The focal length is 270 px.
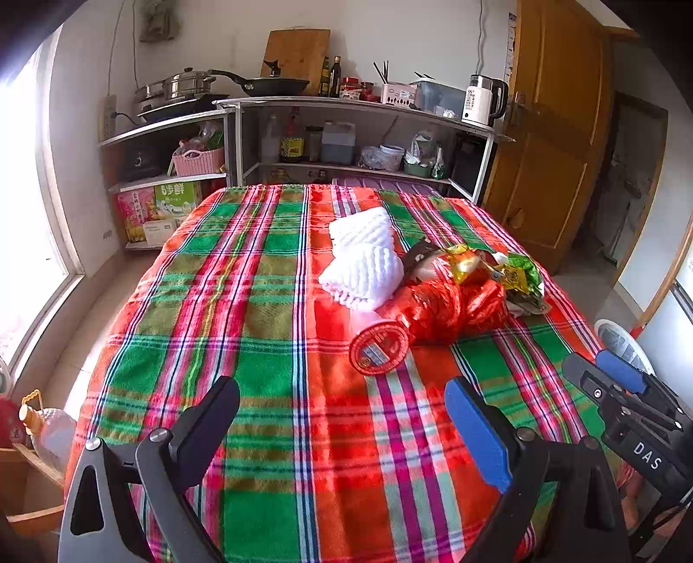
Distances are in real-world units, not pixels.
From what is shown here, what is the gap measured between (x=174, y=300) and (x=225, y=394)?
0.181 m

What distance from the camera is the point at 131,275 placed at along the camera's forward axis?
3.345 ft

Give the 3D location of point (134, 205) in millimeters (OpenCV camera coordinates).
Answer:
(-1029, -477, 946)

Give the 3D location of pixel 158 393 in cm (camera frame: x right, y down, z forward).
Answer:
(-13.7, 6.7, 15.3)

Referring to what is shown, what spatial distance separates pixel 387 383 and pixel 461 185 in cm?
132.1

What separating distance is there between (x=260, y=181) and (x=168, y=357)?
4.336 feet

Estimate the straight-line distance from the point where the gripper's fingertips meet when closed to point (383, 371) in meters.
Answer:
0.071

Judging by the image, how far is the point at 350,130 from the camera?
1.071m

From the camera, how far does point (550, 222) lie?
1163 millimetres

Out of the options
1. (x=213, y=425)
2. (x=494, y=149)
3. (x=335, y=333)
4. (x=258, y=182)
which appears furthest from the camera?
(x=258, y=182)

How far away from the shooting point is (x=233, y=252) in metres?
0.300

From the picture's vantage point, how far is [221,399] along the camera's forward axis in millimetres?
92

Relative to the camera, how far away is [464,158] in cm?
113.7

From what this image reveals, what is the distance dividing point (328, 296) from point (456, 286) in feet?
0.387

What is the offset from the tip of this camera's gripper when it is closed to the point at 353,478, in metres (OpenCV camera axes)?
(0.006, 0.070, 0.003)

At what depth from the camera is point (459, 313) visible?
0.195m

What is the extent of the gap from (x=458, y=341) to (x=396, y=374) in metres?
0.077

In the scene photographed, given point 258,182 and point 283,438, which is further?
point 258,182

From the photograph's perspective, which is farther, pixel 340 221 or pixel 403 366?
pixel 340 221

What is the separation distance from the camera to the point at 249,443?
14.1cm

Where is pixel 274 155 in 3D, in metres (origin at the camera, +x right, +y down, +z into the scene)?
(-0.337, -0.715, 1.123)

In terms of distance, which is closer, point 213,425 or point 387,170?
point 213,425

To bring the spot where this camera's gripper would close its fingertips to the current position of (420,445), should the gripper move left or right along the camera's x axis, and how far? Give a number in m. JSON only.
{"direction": "right", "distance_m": 0.051}

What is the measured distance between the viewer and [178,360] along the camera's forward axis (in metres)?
0.179

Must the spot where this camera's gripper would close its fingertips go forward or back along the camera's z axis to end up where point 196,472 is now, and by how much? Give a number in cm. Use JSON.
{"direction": "back", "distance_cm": 6.8}

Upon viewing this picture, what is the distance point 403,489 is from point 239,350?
0.155m

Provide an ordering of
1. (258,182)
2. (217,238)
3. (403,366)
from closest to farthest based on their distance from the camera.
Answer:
1. (403,366)
2. (217,238)
3. (258,182)
